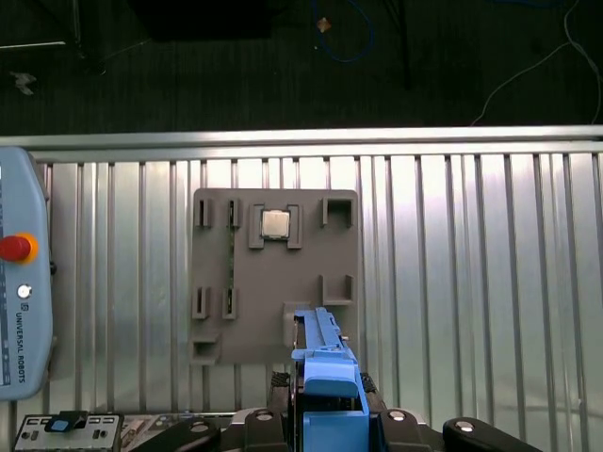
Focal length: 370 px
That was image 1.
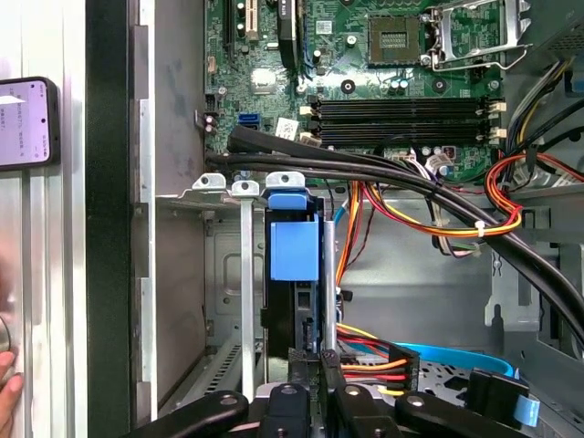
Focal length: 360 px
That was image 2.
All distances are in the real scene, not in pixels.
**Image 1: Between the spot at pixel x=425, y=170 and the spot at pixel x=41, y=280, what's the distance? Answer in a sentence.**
My estimate is 19.0 inches.

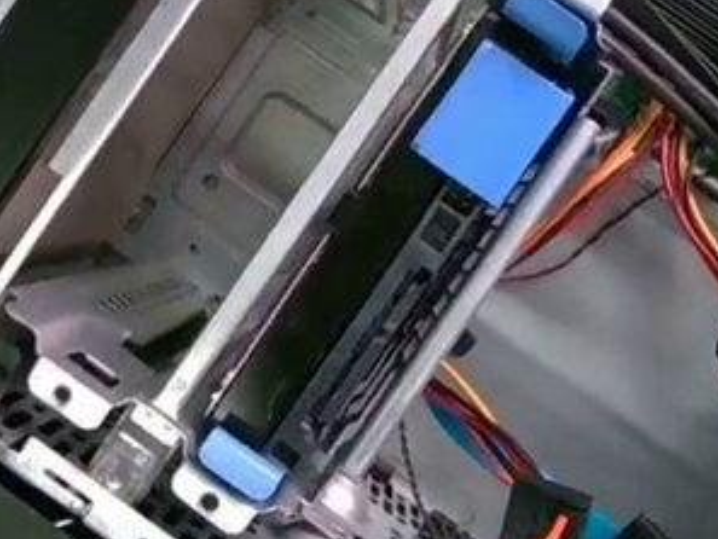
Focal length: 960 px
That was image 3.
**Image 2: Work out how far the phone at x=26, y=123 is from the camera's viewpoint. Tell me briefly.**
12.4 inches from the camera.

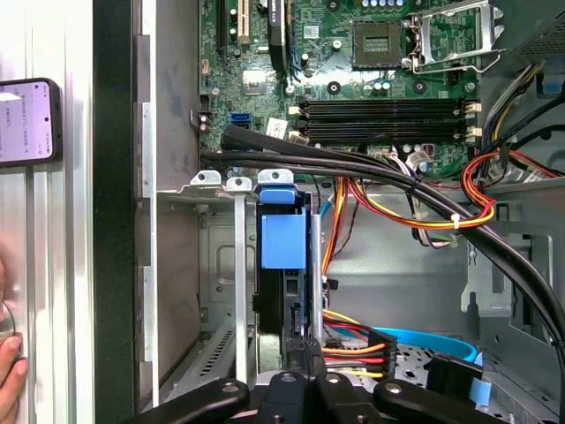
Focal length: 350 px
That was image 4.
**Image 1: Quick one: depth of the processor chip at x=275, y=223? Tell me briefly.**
17.8 inches from the camera.

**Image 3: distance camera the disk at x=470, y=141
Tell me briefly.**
Close to 7.2 inches.

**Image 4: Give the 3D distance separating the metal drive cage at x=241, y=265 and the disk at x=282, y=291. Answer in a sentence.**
It comes to 1.0 inches.

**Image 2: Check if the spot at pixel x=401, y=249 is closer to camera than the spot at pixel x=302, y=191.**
Nope

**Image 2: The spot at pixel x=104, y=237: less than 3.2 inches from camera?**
Nope

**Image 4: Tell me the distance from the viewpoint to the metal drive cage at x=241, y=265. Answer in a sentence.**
I'd estimate 6.8 inches.

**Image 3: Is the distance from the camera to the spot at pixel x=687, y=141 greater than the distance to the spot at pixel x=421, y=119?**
Yep

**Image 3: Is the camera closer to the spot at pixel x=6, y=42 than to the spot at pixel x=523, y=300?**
Yep

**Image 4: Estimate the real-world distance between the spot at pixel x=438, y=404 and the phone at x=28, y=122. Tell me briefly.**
Around 15.3 inches.

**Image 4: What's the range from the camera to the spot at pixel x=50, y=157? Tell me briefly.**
Roughly 12.7 inches.

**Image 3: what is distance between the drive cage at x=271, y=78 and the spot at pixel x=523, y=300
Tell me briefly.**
~4.7 inches

